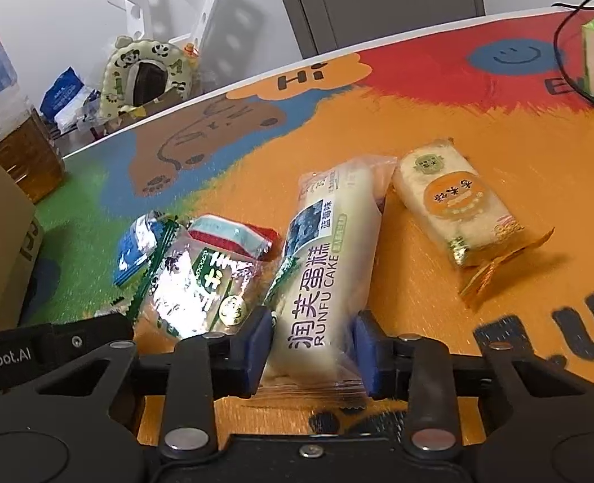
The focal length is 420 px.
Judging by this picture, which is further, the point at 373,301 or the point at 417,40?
the point at 417,40

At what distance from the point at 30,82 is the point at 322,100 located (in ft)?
6.80

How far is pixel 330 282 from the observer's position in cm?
14.1

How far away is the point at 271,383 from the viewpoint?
0.13 metres

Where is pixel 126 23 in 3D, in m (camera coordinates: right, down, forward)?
(-0.766, -0.947, 1.577)

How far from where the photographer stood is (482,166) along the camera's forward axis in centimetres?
22.7

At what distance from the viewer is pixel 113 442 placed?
5.5 centimetres

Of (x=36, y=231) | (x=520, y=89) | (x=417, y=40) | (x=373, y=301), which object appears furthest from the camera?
(x=417, y=40)

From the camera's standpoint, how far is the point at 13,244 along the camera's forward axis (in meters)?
0.28

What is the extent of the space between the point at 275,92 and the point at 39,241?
0.886ft

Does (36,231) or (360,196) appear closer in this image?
(360,196)

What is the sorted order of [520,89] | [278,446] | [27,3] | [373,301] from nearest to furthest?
[278,446]
[373,301]
[520,89]
[27,3]

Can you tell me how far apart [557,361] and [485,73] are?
10.16 inches

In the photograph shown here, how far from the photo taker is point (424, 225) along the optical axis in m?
0.19

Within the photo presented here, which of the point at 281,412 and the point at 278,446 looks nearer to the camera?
the point at 278,446

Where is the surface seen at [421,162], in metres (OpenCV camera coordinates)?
(0.063, -0.039, 0.203)

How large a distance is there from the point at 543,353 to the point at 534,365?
0.07m

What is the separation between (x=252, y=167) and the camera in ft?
1.01

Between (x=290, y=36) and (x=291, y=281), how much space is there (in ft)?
5.83

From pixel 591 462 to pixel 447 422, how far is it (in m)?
0.03

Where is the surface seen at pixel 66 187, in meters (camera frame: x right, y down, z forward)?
(-0.260, -0.058, 0.422)

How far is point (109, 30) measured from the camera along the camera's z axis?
160.2cm

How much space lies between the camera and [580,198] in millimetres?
184
